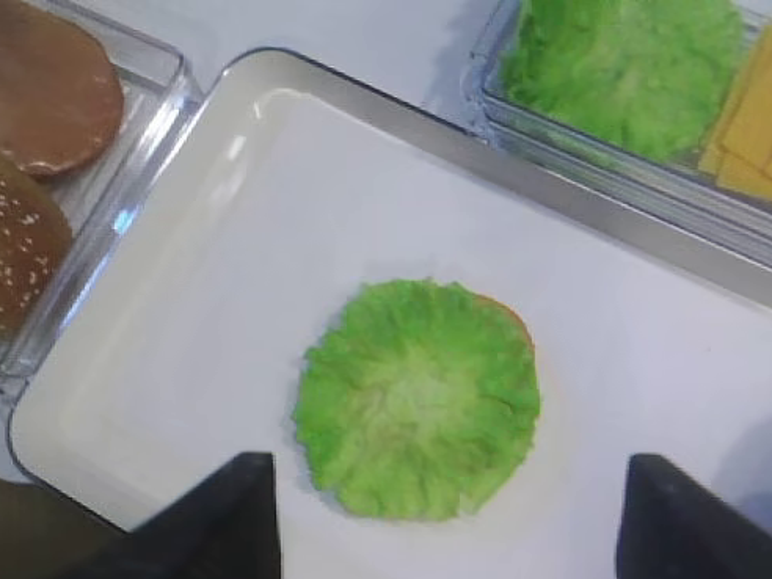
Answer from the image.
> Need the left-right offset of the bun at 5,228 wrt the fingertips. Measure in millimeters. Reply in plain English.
Taken left-right from the claw, the bun at 5,228 is located 216 mm to the left.
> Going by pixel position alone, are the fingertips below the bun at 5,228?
Yes.
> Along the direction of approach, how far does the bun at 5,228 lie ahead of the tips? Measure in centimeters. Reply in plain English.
Only counting the approach direction, the bun at 5,228 is forward of the fingertip plane by 27.1 cm.
